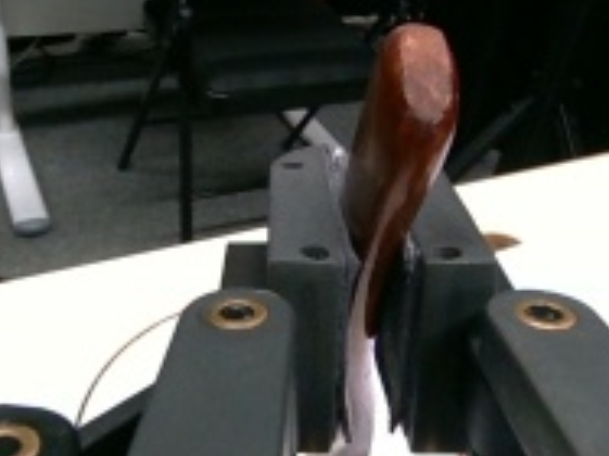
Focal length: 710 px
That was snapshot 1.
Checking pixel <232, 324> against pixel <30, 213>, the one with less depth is pixel <232, 324>.
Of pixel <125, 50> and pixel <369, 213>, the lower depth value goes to pixel <369, 213>.
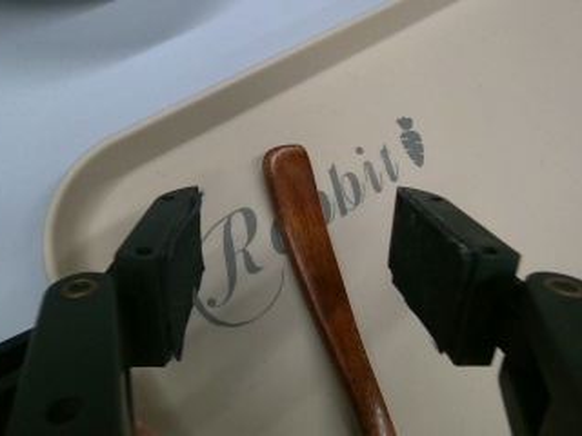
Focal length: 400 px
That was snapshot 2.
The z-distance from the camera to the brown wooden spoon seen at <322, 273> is 12.4 cm.
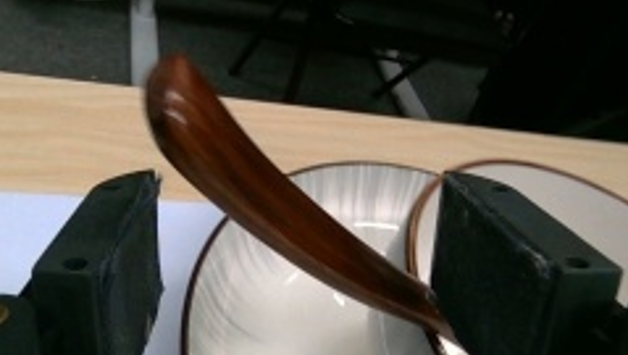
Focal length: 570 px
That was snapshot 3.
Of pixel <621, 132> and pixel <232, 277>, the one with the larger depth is pixel <621, 132>.
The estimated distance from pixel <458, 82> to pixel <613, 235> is 166.4 cm.
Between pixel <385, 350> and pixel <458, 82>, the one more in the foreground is pixel <385, 350>.
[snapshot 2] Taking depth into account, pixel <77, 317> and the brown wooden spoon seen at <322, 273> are 7.7 cm apart.
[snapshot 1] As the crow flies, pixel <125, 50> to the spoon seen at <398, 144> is 212.6 cm.
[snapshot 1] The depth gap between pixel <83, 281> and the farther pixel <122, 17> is 111.9 cm.
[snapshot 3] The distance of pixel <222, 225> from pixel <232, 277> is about 1.7 cm.
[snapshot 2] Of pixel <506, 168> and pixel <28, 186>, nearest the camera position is pixel <28, 186>.
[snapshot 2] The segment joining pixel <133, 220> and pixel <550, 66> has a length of 18.1 cm.
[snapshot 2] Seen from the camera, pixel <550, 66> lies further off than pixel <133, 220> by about 5.4 cm.
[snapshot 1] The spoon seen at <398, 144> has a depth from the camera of 8.1 cm.
